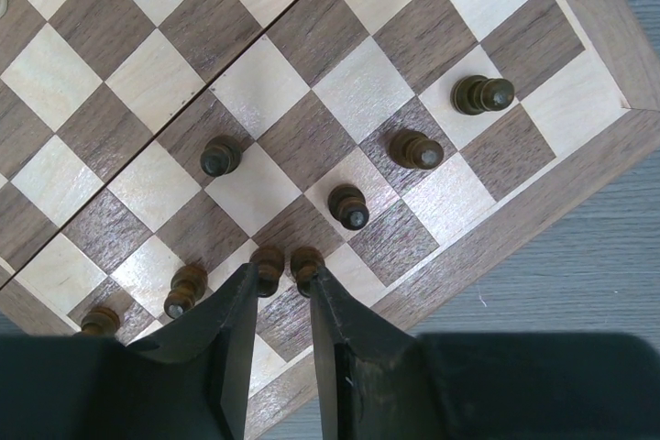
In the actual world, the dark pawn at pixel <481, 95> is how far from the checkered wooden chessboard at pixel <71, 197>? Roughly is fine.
It's about 17cm.
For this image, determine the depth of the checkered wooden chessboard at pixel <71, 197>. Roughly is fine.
About 17cm.
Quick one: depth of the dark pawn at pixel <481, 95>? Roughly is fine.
The camera is 14cm from the dark pawn at pixel <481, 95>.
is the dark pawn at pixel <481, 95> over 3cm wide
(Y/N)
N
